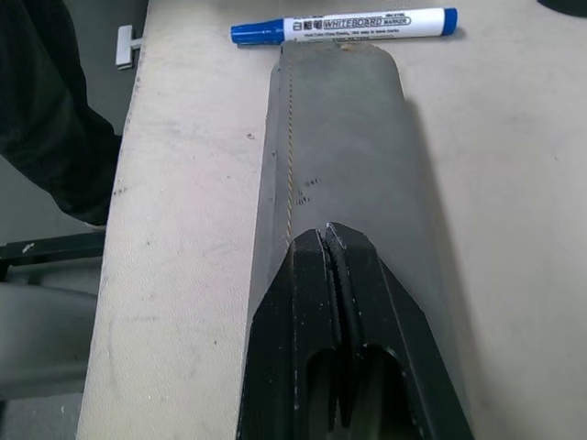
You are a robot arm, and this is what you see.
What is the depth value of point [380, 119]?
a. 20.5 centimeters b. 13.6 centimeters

b.

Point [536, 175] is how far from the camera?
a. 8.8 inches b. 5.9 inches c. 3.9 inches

b.

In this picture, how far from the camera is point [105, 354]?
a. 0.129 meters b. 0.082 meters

a.

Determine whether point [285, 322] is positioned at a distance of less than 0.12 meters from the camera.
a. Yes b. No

a.

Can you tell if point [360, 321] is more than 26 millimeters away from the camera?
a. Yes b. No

a.

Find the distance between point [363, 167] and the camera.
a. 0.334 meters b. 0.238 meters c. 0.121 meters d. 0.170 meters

c.

